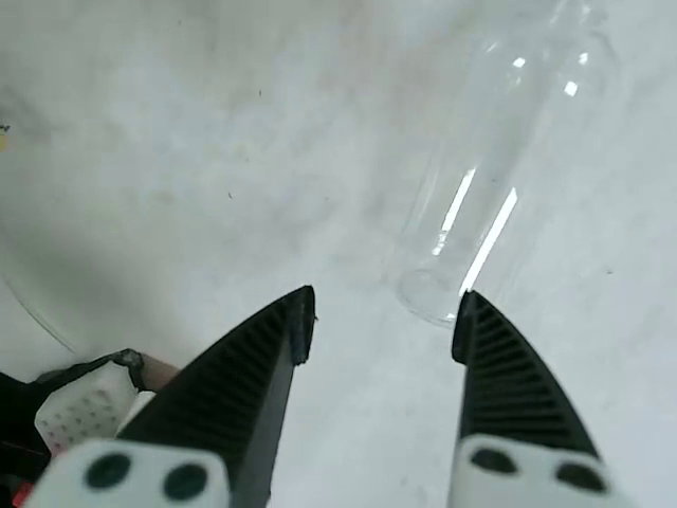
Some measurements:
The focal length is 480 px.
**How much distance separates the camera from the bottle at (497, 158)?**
Approximately 7 inches.

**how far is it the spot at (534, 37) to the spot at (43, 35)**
Straight line: 7 inches.

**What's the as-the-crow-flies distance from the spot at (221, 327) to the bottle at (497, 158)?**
It comes to 5 inches.

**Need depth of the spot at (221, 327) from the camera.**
Maybe 9 inches.

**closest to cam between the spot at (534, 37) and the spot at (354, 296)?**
The spot at (534, 37) is nearer.

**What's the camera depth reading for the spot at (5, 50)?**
It's about 7 inches away.

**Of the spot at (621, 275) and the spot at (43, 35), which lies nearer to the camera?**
Going with the spot at (43, 35).

